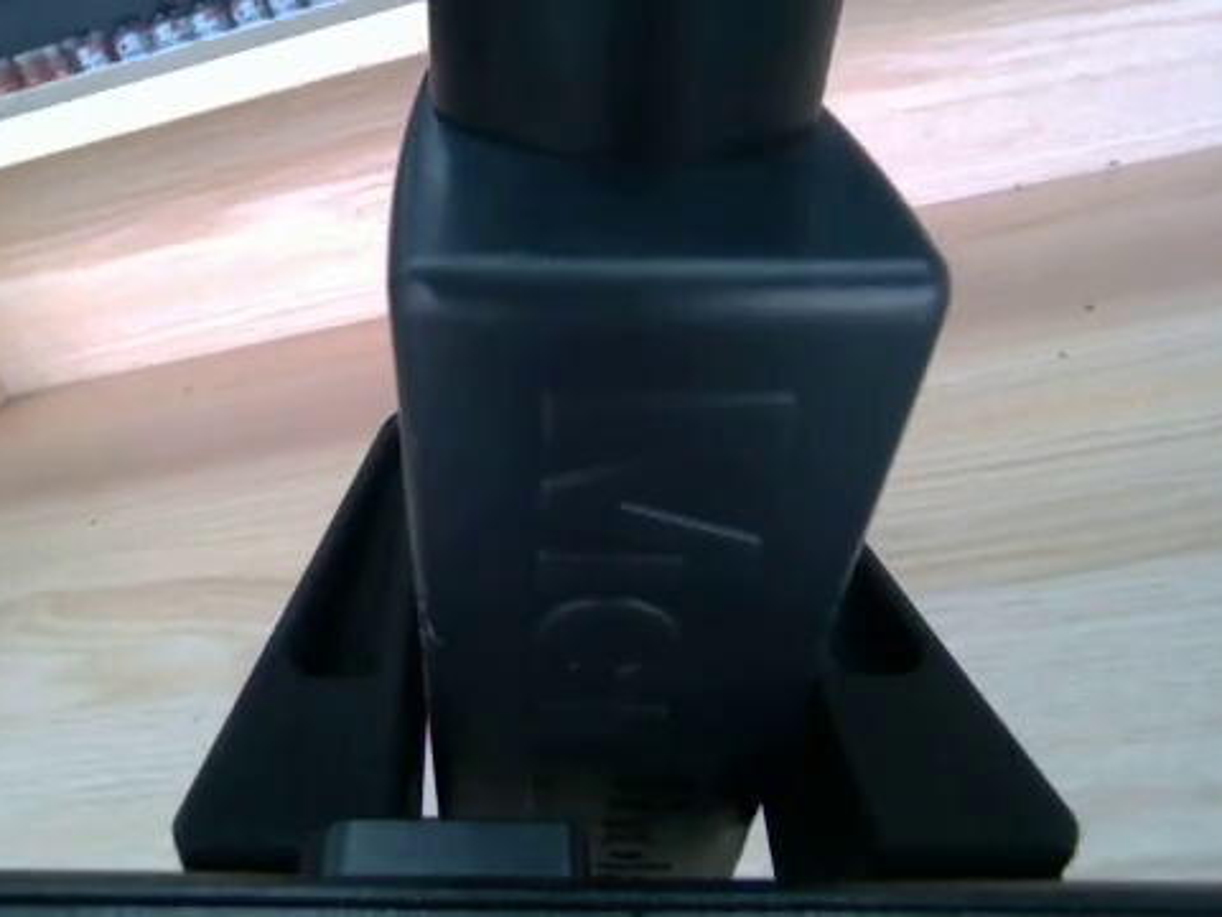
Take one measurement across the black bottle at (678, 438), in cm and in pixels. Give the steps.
True size ≈ 3.4 cm
Opposite edges: (406, 438), (897, 438)
Size in the image = 897 - 406 = 491 px
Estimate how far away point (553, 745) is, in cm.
8.1
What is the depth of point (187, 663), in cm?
32.6
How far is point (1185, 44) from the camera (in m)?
0.412
